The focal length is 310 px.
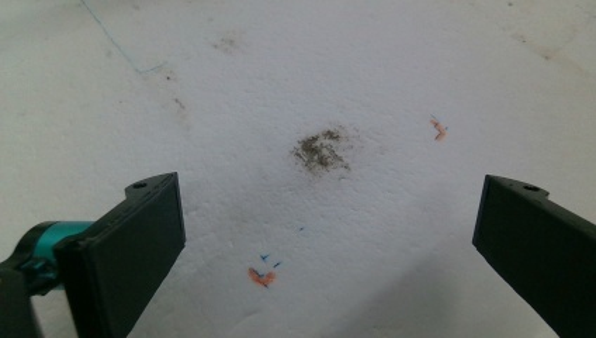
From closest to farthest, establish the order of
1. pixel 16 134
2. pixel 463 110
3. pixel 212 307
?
pixel 212 307
pixel 16 134
pixel 463 110

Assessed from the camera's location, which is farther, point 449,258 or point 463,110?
point 463,110

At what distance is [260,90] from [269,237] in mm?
68

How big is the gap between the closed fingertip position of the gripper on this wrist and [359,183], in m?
0.018

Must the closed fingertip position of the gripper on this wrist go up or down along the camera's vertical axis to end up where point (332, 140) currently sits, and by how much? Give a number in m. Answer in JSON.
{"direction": "up", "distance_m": 0.020}

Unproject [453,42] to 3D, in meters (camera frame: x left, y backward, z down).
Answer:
(-0.086, -0.168, -0.070)

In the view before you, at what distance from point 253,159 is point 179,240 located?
0.044 meters

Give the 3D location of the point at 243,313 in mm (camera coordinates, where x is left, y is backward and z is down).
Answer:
(18, -99, 47)

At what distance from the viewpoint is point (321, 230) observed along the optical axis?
0.374 feet

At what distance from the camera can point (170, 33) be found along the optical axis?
152 mm

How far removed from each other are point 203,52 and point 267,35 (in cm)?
3.4

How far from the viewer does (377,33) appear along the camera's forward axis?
16.6 centimetres

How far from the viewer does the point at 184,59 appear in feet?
0.476

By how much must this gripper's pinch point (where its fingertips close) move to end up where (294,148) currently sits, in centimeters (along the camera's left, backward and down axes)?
(1.1, -1.5, -1.6)

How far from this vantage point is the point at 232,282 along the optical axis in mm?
103

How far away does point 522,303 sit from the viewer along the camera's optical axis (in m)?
0.108

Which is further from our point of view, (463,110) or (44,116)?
(463,110)

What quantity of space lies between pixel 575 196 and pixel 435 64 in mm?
87

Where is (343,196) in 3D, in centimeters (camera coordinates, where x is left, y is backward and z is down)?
(-1.8, -12.1, 1.1)

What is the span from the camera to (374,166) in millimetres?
128

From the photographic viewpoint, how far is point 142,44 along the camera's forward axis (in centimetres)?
14.7

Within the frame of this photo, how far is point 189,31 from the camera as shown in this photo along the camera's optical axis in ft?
0.504

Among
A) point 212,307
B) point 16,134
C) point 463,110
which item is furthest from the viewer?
point 463,110

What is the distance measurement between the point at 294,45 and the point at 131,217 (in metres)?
0.121

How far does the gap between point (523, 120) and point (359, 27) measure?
95 mm

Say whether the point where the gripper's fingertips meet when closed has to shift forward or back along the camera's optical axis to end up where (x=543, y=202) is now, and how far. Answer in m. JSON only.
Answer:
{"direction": "back", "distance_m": 0.040}

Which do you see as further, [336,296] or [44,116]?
[44,116]
